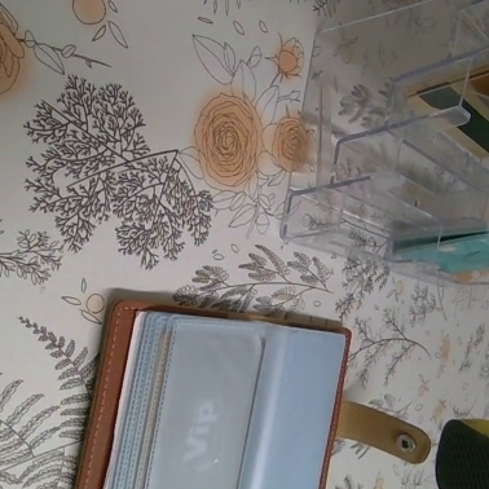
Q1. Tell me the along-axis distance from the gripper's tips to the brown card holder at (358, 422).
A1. About 14.7 cm.

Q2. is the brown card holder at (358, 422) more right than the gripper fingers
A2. Yep.

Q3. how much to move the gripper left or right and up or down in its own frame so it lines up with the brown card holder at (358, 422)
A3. 9.7 cm to the right / 13.5 cm down.

